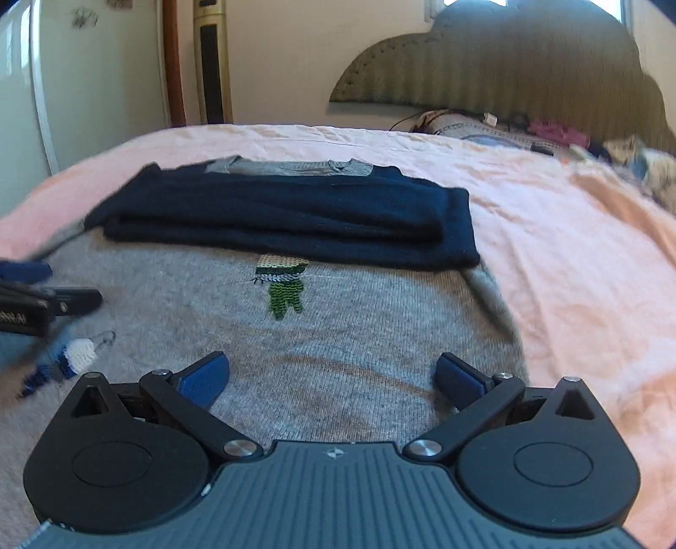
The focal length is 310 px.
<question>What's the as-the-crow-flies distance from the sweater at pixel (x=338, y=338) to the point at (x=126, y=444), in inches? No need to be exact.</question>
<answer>4 in</answer>
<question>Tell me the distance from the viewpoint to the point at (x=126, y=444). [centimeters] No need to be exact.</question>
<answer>5 cm</answer>
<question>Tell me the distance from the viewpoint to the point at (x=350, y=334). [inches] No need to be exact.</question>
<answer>6 in</answer>
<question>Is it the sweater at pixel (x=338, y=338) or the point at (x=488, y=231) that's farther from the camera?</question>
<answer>the point at (x=488, y=231)</answer>
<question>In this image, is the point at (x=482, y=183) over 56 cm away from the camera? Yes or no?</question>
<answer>no</answer>
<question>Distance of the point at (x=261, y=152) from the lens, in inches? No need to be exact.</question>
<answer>16 in</answer>
